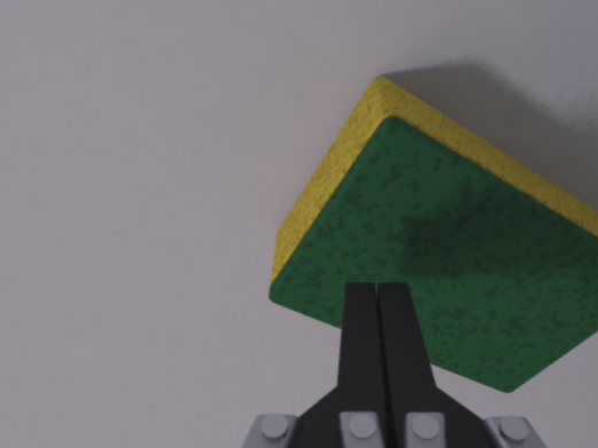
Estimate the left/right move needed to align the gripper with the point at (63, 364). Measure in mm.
left 145 millimetres

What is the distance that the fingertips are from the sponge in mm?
~36 millimetres

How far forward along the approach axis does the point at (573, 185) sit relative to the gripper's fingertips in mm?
~64 millimetres

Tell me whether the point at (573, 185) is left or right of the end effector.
right

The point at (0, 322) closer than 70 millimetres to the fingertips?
no

